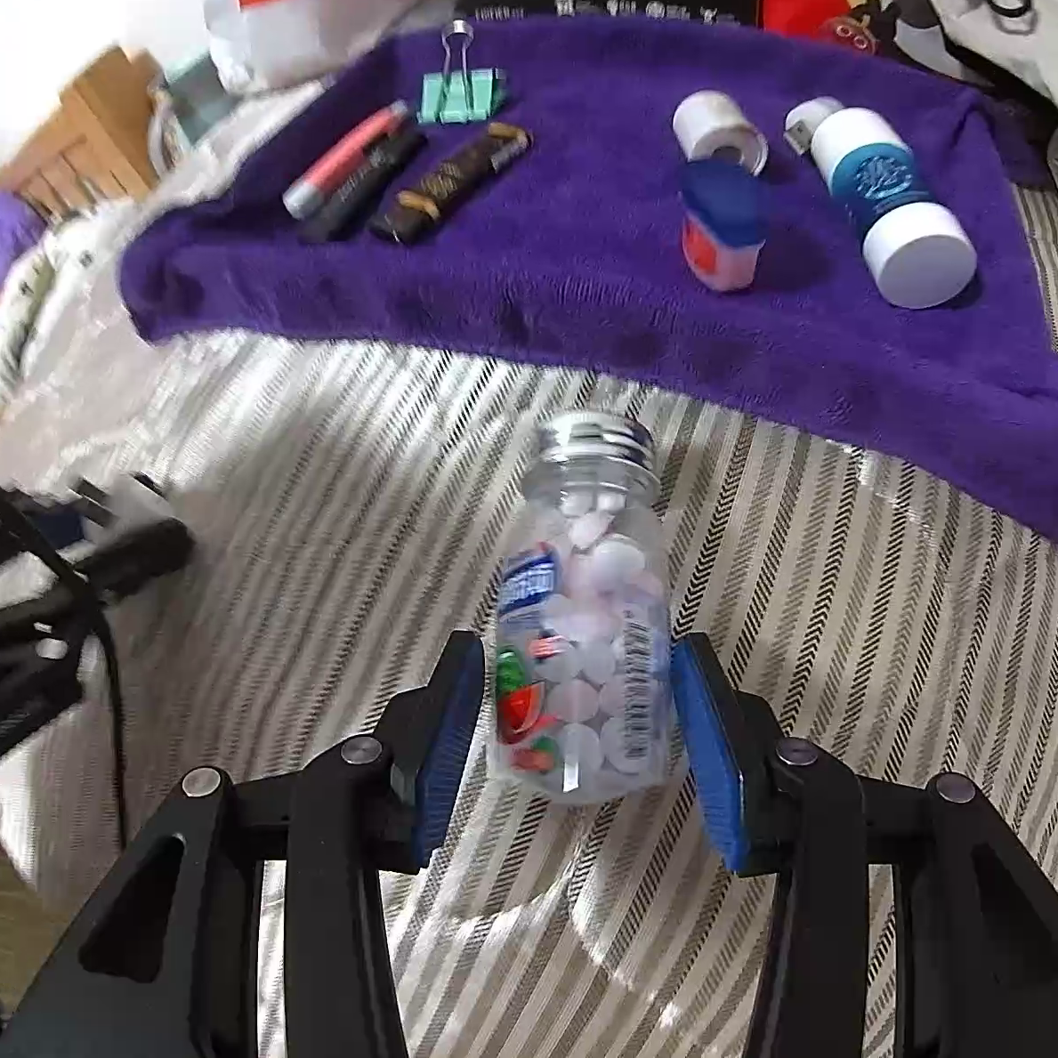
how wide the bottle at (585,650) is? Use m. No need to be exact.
roughly 0.03 m

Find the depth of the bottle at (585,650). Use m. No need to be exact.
roughly 0.10 m

